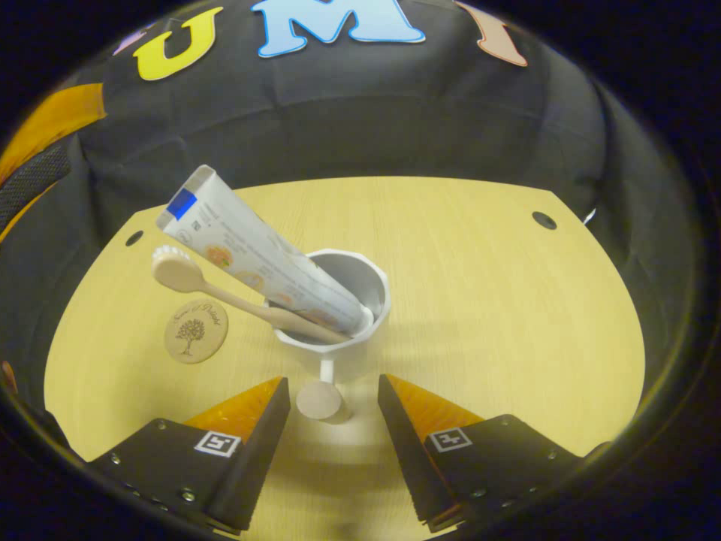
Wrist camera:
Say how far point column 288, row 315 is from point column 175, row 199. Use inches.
3.4 inches.
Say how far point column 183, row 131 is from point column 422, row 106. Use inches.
23.7 inches.
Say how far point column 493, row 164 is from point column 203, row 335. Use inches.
27.8 inches.
